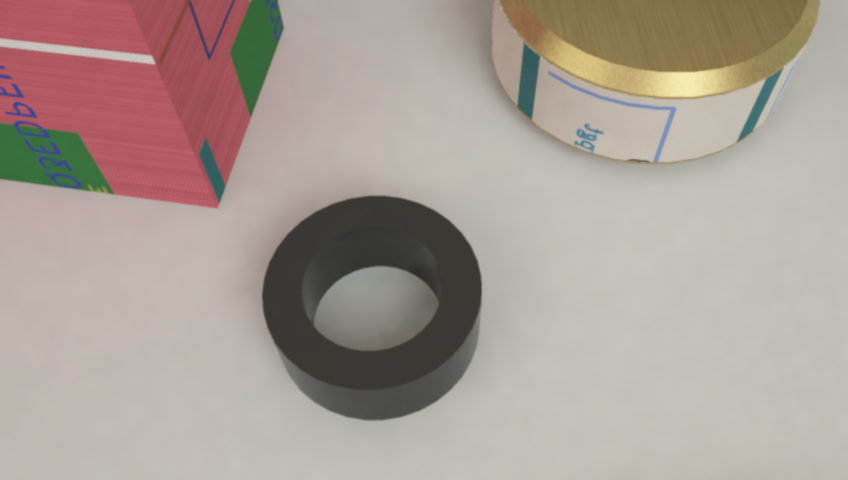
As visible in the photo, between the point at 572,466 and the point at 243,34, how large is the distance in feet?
0.459

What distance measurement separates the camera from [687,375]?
0.637ft

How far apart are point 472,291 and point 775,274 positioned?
0.081m

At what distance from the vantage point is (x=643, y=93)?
199mm

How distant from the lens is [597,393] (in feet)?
0.631

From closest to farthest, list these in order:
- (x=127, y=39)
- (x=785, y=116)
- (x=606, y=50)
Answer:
(x=127, y=39) < (x=606, y=50) < (x=785, y=116)

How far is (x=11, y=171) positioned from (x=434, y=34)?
128mm

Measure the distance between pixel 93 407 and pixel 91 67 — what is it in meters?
0.078

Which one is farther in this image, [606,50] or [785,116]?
[785,116]

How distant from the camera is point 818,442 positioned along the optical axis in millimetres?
185

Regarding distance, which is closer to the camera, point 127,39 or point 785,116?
point 127,39

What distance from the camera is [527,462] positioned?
18.4 centimetres

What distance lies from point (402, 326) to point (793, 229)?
0.344 ft

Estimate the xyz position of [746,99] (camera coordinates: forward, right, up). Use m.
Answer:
(0.205, 0.080, 0.035)

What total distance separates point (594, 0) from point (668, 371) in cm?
9.5

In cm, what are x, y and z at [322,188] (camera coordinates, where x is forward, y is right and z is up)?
(22.5, -2.8, 1.4)

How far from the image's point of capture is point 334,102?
0.792 feet

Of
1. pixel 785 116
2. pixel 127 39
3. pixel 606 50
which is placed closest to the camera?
pixel 127 39

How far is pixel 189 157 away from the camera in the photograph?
0.666ft

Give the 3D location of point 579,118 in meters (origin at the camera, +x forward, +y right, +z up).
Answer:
(0.215, 0.040, 0.032)

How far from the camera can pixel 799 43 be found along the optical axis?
20.5cm

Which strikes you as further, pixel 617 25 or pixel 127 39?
pixel 617 25

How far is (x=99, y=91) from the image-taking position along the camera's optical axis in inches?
7.35
